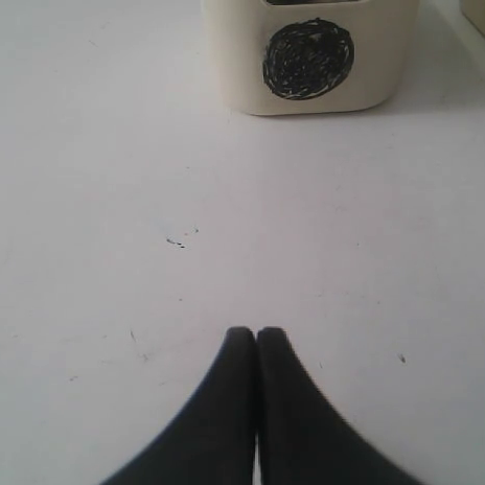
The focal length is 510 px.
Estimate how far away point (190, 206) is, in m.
0.349
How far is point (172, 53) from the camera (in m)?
0.521
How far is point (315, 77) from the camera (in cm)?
39.6
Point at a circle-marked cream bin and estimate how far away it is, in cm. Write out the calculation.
Position in the image: (304, 58)
Edges: (213, 57), (405, 57)
Size in pixels = 405 − 213 = 192 px
Physical size ≈ 15.0 cm
Depth = focal length × physical size / size in pixels = 510 × 15.0 / 192 = 39.8 cm
